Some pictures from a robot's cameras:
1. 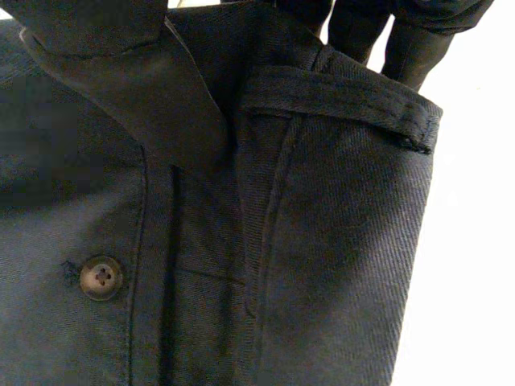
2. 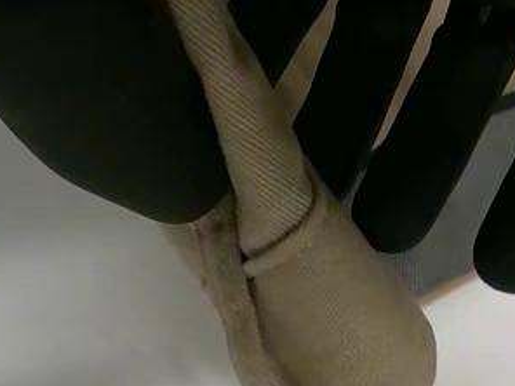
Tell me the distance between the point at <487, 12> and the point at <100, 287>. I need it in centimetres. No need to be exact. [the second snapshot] 10
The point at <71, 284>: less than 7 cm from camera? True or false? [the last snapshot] False
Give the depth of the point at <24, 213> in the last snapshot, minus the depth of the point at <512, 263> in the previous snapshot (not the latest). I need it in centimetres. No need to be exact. -41
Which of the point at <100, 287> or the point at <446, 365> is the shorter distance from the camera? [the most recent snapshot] point at <100, 287>
